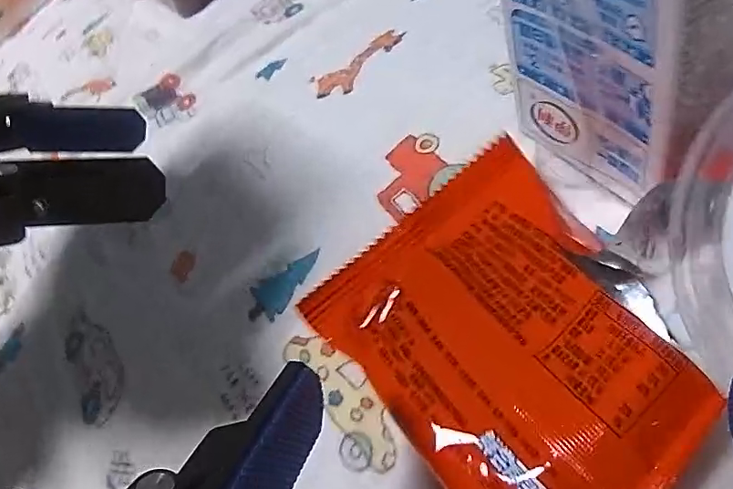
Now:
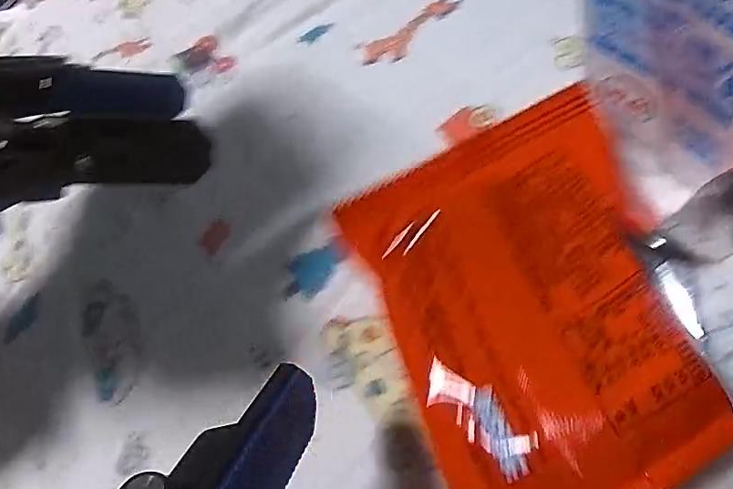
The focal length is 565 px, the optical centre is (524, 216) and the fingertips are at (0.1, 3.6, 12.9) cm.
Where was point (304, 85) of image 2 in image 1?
[261, 119]
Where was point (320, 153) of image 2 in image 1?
[278, 184]
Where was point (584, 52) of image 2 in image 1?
[515, 79]
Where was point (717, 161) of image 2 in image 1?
[640, 175]
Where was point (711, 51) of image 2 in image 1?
[623, 75]
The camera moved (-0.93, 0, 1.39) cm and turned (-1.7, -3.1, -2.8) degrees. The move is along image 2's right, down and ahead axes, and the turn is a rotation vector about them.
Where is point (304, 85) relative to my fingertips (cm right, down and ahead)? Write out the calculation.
Same point in image 1: (261, 119)
Lens distortion: too large to triangulate
Depth by eye ≈ 21.8 cm
Right of the camera ≈ -9.2 cm
Down from the camera ≈ -5.5 cm
Offset = (right, down, depth) - fingertips = (-9.2, -5.5, 21.8) - (0.1, 3.6, 12.9) = (-9.3, -9.1, 8.9) cm
Would closing now pinch that exact spot? no
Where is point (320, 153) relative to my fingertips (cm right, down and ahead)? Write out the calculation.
Same point in image 1: (278, 184)
Lens distortion: too large to triangulate
Depth by eye ≈ 19.3 cm
Right of the camera ≈ -7.4 cm
Down from the camera ≈ -2.3 cm
Offset = (right, down, depth) - fingertips = (-7.4, -2.3, 19.3) - (0.1, 3.6, 12.9) = (-7.5, -5.9, 6.4) cm
Would closing now pinch that exact spot? no
